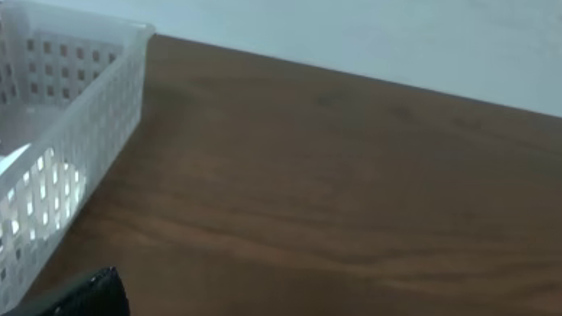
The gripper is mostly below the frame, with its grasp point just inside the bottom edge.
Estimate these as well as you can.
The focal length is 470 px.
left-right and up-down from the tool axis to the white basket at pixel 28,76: Left by 26.9 cm and down by 5.2 cm.
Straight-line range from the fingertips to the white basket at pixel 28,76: 41.6 cm.
